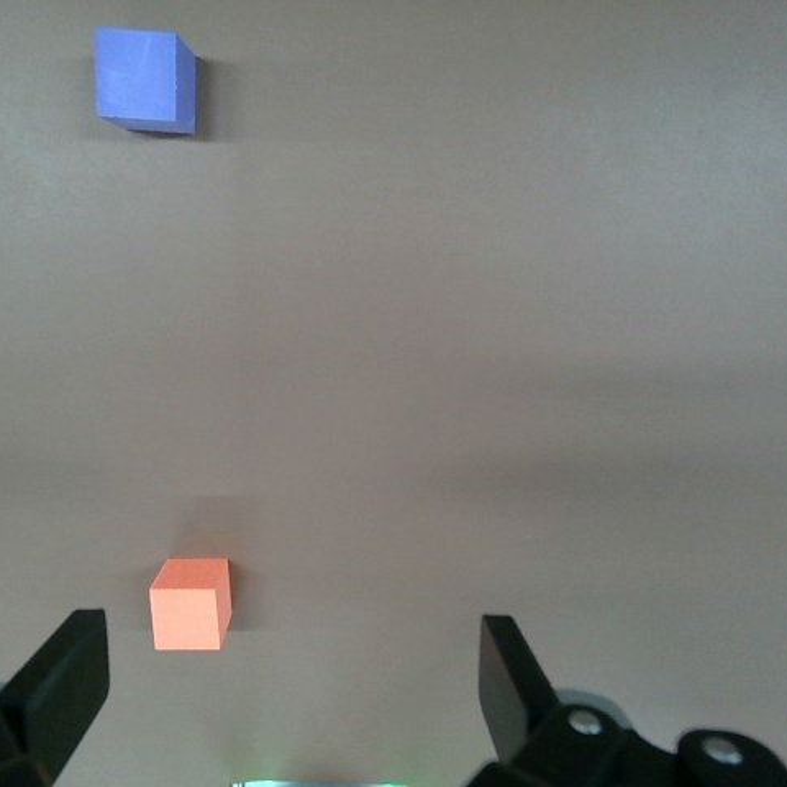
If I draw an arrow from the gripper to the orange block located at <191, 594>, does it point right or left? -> left
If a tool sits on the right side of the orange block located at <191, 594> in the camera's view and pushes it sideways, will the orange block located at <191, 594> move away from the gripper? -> yes
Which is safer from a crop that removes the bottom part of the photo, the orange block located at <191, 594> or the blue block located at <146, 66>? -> the blue block
